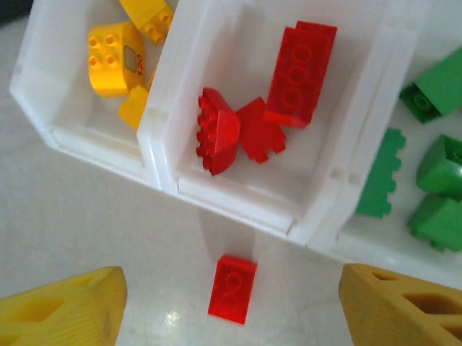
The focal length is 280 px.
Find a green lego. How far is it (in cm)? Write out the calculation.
Pixel: (434, 96)
Endpoints: (429, 71), (457, 108)
Size in pixels = sqrt((457 - 429)**2 + (108 - 71)**2) = 46 px
True size ~ 3.0 cm
Distance from the camera = focal length * true size / size in pixels = 280 * 3.0 / 46 = 18.3 cm
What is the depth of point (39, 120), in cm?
23.2
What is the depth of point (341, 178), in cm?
16.0
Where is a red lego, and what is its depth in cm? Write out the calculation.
Pixel: (229, 299)
Endpoints: (226, 318), (238, 258)
Size in pixels = sqrt((238 - 226)**2 + (318 - 258)**2) = 61 px
True size ~ 5.0 cm
Distance from the camera = focal length * true size / size in pixels = 280 * 5.0 / 61 = 23.0 cm
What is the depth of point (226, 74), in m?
0.246
